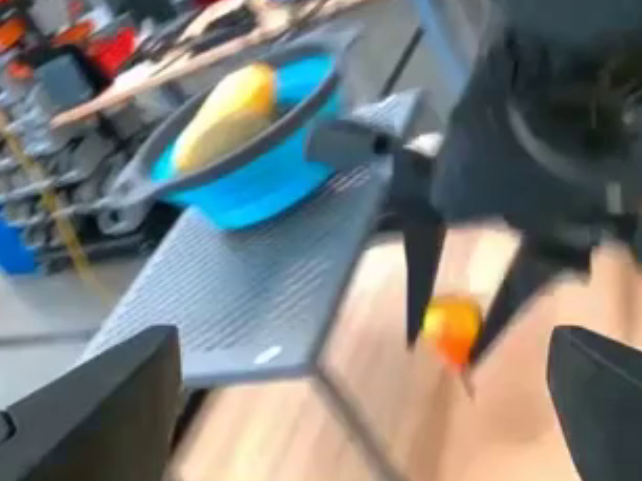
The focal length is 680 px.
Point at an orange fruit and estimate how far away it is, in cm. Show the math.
Pixel: (450, 324)
Opposite edges: (443, 363), (460, 295)
Size in pixels = √((460 − 443)² + (363 − 295)²) = 70 px
Actual size ≈ 3.5 cm
Depth = focal length × actual size / size in pixels = 680 × 3.5 / 70 = 34.0 cm
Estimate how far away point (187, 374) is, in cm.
44.5
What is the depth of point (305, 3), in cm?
205.6
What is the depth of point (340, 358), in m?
0.624
